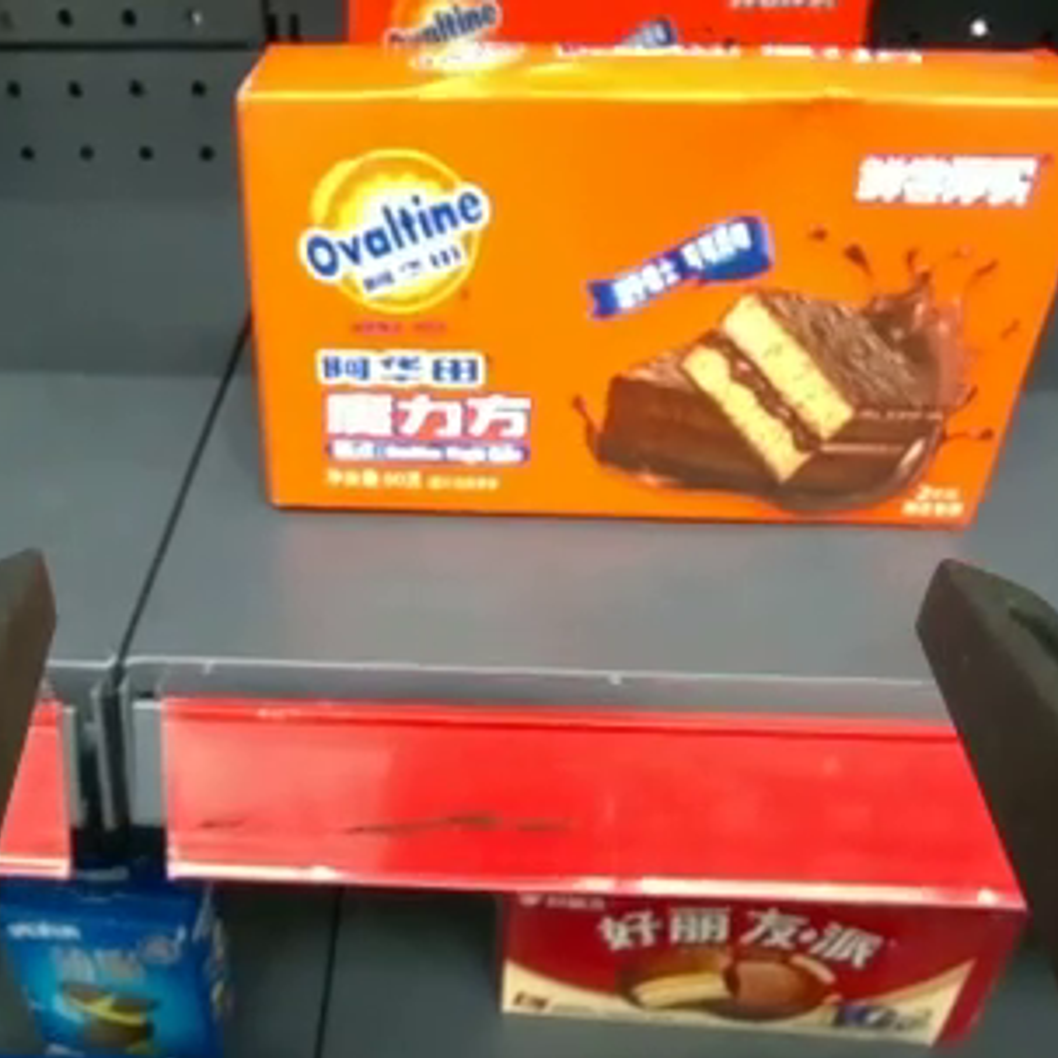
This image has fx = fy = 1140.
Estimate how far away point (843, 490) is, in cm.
27.9
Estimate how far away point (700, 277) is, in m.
0.249
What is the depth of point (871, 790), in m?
0.244
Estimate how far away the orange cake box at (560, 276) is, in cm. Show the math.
Physical span ≈ 17.5 cm
Edge pixels: (252, 268), (1051, 291)
Span in pixels = √((1051 - 252)² + (291 - 268)²) = 799 px
Depth = focal length · physical span / span in pixels = 1140 · 17.5 / 799 = 25.0 cm
